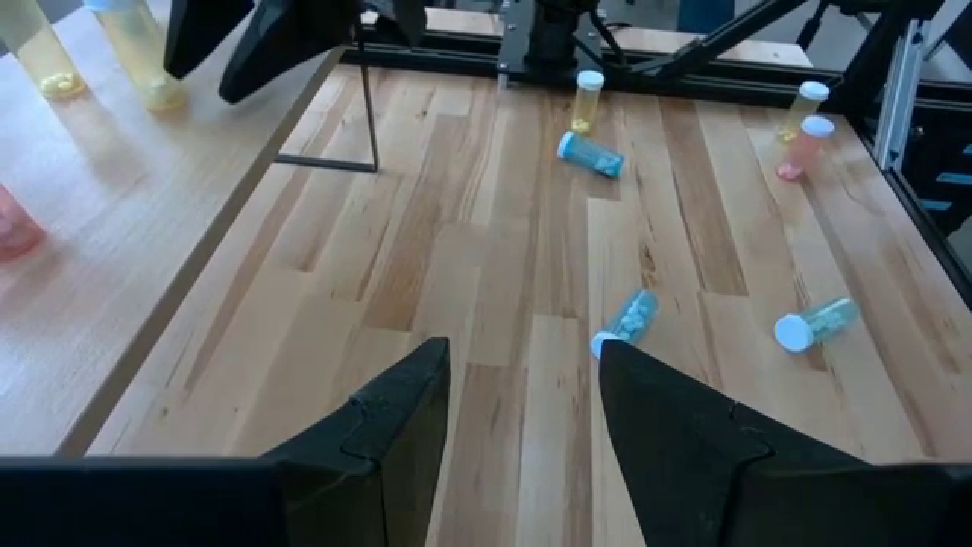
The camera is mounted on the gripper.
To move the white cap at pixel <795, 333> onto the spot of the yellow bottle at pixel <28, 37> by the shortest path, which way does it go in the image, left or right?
Left.

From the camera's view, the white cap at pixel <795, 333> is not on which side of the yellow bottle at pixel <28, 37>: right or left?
Left.

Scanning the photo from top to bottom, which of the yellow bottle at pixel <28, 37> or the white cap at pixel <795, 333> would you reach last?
The white cap.

